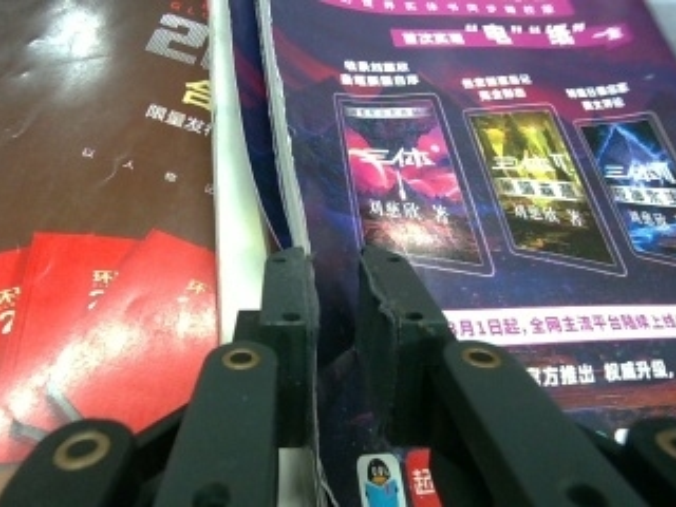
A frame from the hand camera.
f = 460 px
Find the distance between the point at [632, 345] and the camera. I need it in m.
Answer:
0.129 metres.
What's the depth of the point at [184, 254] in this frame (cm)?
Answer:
12.3 centimetres.
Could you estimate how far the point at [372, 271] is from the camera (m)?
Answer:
0.094 metres.
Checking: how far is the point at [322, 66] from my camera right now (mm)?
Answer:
161 millimetres.
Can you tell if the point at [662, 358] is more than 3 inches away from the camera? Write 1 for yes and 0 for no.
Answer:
1
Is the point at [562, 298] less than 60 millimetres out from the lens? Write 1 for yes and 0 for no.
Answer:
0
